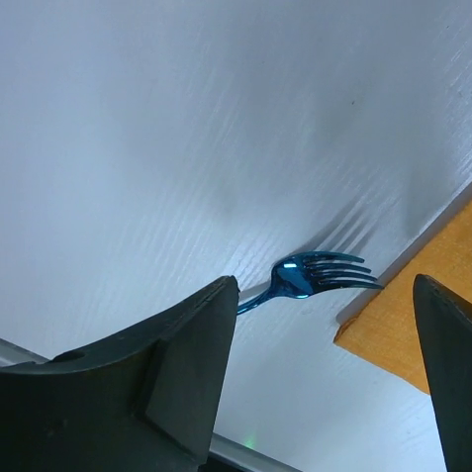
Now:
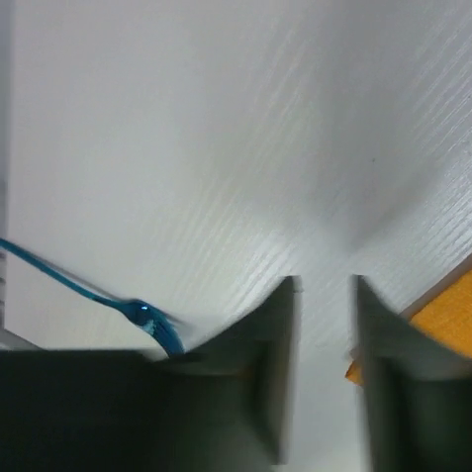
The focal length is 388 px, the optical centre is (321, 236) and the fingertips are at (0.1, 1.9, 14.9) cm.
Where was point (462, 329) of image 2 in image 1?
[448, 279]
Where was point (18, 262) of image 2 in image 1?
out of view
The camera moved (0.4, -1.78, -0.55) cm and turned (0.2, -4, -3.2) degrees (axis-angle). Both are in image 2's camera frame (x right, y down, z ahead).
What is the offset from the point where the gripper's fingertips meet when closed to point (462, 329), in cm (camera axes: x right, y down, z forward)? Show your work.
Same point in image 1: (448, 279)
Lens distortion: small
With the camera's turn undone = (448, 279) rotated by (-0.2, 4, 3.2) degrees = (476, 289)
Parallax in y = 289 - 329 = -40 px
Pixels from centre = 289 - 236 = 53 px
Depth = (focal length · move down - pixels from centre · move ahead) / parallax = (388 · (-1.78) - 53 · (-0.55)) / (-40) = (-690.64 - (-29.15)) / (-40) = -661.49 / (-40) = 16.5 cm
Right of the camera = (x - centre x) · depth / focal length = (462 - 321) · 16.5 / 388 = 6.0 cm
Down from the camera = (y - centre y) · depth / focal length = (329 - 236) · 16.5 / 388 = 4.0 cm
Offset = (right, down, depth) - fingertips = (6.0, 4.0, 16.5) - (0.1, 1.9, 14.9) = (5.9, 2.1, 1.6) cm
Would the fingertips close on that exact spot? no
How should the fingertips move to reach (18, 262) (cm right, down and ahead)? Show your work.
Same point in image 1: out of view, so can't triangulate
Depth by eye ≈ 22.9 cm
Right of the camera ≈ -18.2 cm
Down from the camera ≈ 1.6 cm
Offset = (right, down, depth) - fingertips = (-18.2, 1.6, 22.9) - (0.1, 1.9, 14.9) = (-18.3, -0.3, 8.0) cm
Would the fingertips close on that exact spot? no
